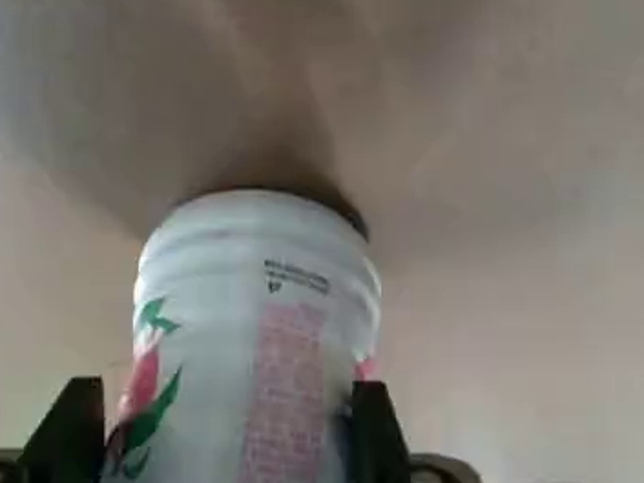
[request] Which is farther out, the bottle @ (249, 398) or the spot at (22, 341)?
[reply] spot at (22, 341)
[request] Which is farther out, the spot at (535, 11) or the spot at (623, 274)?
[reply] spot at (623, 274)
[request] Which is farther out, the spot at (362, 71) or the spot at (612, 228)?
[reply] spot at (612, 228)
